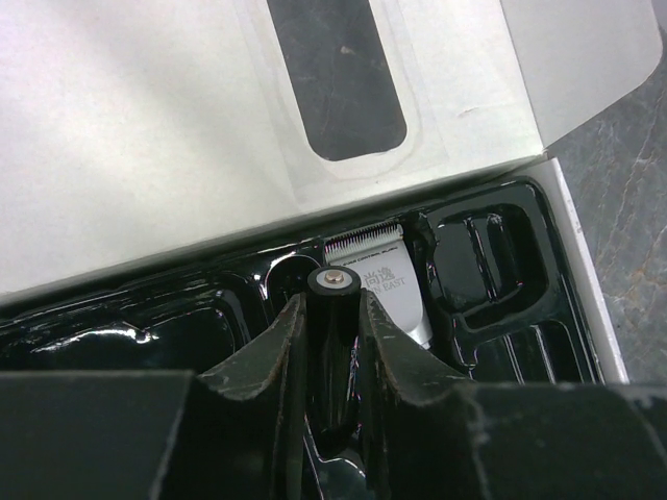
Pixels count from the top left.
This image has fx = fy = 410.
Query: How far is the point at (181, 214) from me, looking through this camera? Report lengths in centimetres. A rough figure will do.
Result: 14 cm
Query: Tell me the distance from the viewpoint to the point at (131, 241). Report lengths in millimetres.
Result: 137 mm
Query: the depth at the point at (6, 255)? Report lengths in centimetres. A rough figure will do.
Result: 13 cm
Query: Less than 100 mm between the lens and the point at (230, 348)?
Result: no
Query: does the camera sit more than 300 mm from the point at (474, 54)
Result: no
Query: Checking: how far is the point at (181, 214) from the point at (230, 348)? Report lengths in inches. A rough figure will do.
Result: 3 in
